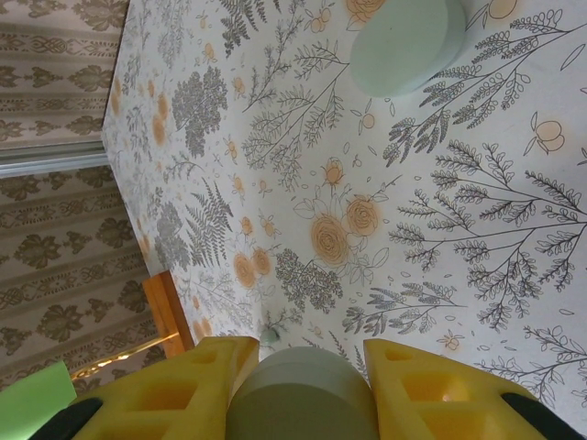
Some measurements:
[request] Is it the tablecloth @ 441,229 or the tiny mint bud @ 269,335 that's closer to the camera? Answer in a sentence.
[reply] Between the tiny mint bud @ 269,335 and the tablecloth @ 441,229, the nearer to the camera turns out to be the tablecloth.
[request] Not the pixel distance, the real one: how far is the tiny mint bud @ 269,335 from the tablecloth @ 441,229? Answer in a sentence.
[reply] A string stretched from the tiny mint bud @ 269,335 to the tablecloth @ 441,229 would measure 24.4 centimeters.
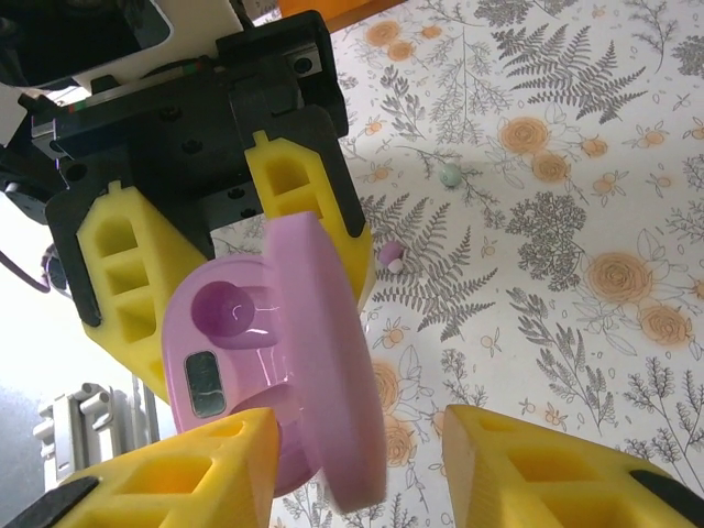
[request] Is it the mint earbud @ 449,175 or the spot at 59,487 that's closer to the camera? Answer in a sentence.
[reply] Between the spot at 59,487 and the mint earbud @ 449,175, the nearer to the camera turns out to be the spot at 59,487.
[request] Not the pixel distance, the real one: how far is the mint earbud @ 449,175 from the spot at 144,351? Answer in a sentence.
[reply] A string stretched from the mint earbud @ 449,175 to the spot at 144,351 would measure 30.9 centimeters.
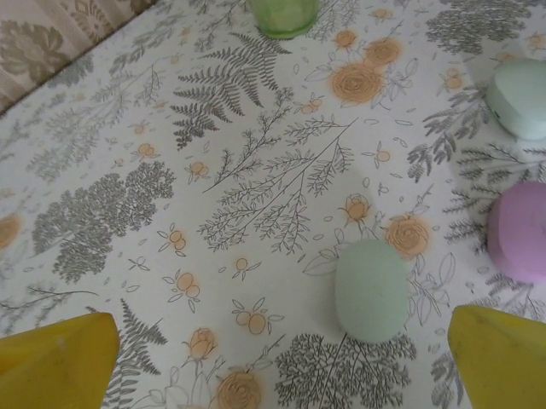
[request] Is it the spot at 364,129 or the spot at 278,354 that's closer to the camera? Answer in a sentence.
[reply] Between the spot at 278,354 and the spot at 364,129, the nearer to the camera turns out to be the spot at 278,354.
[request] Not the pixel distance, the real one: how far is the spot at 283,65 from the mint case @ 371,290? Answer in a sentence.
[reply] A string stretched from the spot at 283,65 to the mint case @ 371,290 would measure 22.2 centimeters.
